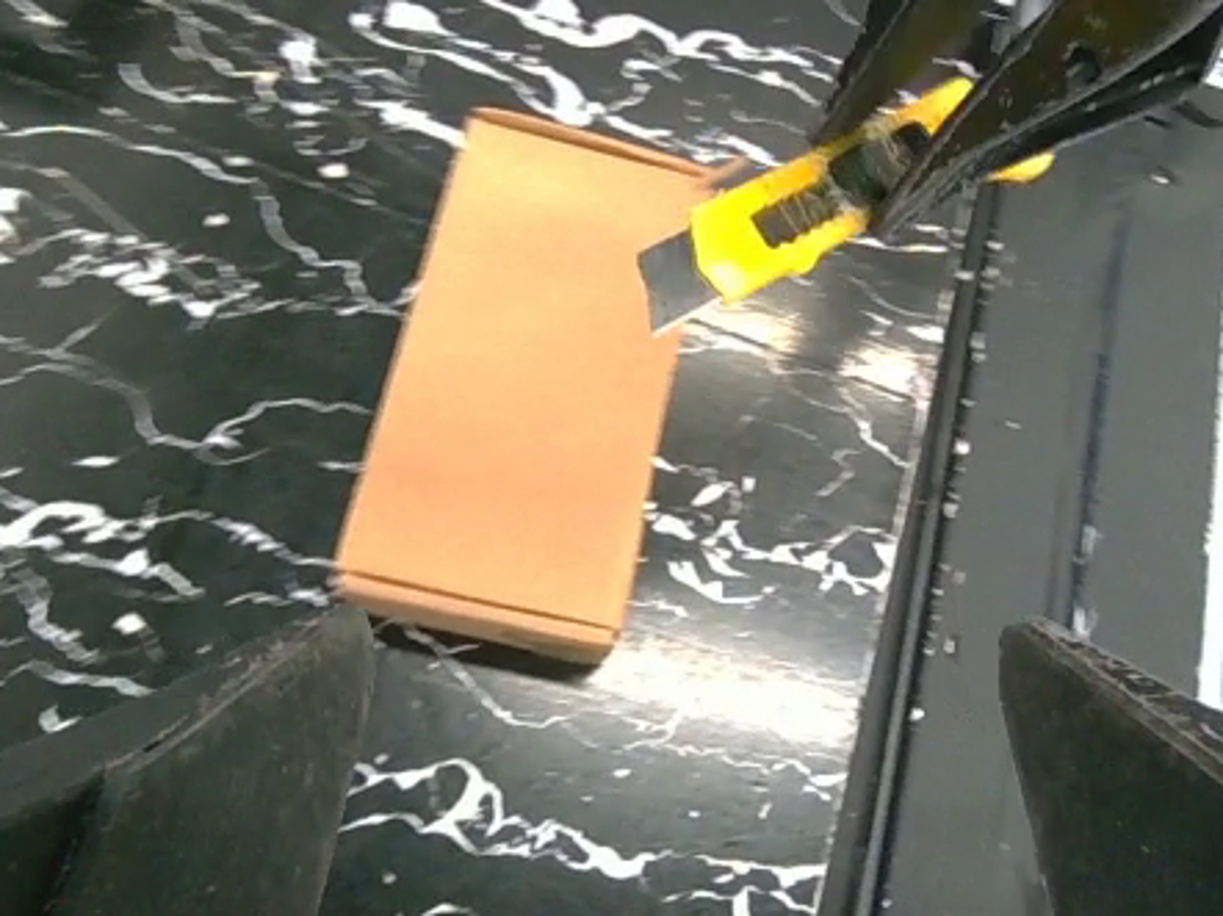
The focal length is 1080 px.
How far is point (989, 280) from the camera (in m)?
0.476
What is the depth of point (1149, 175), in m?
0.509
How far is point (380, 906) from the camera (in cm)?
35.8
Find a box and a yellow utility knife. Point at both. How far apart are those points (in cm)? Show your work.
Box: pixel (493, 527), depth ≈ 34.9 cm
Yellow utility knife: pixel (765, 228), depth ≈ 24.3 cm
Difference in the image plane ≈ 10.7 cm
Depth difference = 34.9 − 24.3 = 10.6 cm
Straight-line distance = √(difference in the image plane² + depth difference²) = √(10.7² + 10.6²) = 15.1 cm
